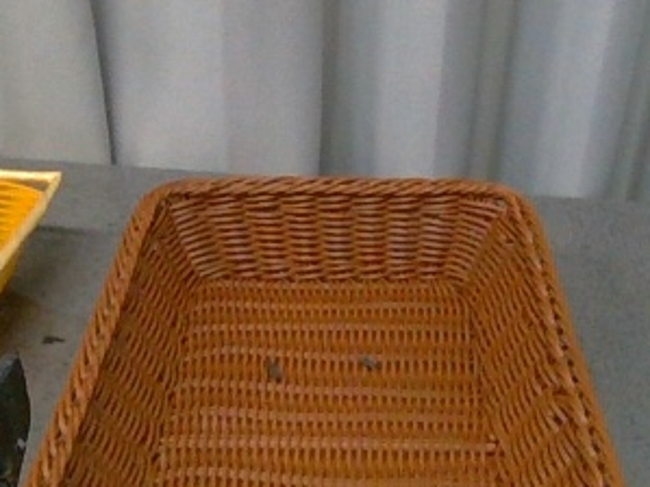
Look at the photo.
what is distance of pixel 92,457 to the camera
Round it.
15 in

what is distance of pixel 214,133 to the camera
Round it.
26 in

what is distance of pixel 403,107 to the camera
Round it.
26 in

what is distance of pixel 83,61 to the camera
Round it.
25 in

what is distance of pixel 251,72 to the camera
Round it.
25 in

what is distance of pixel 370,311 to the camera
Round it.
20 in

